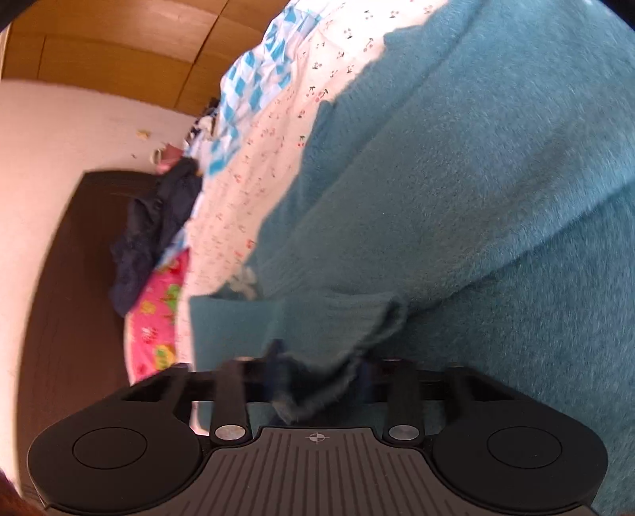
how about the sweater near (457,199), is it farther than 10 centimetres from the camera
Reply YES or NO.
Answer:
YES.
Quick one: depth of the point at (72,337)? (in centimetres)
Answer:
Around 73.2 centimetres.
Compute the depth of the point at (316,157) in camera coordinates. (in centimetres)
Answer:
About 24.8 centimetres.
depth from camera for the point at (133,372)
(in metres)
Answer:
Its depth is about 0.587 metres.
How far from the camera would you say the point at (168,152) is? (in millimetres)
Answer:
The depth is 1311 millimetres.
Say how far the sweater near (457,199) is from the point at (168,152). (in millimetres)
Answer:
Roughly 1571 millimetres in a straight line.
